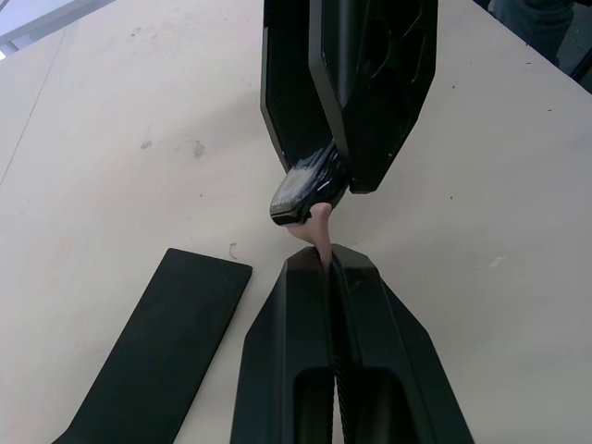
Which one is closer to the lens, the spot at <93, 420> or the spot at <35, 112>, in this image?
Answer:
spot at <93, 420>
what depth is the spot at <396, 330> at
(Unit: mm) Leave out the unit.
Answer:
65
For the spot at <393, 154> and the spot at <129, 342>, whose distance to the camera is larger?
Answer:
spot at <129, 342>
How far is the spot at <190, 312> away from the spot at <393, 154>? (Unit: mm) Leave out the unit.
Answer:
128
